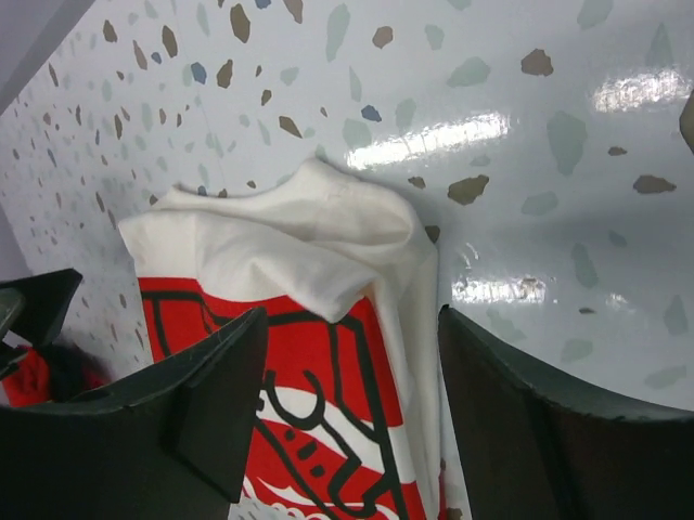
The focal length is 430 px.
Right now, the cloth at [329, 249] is 6.1 centimeters from the gripper tips.
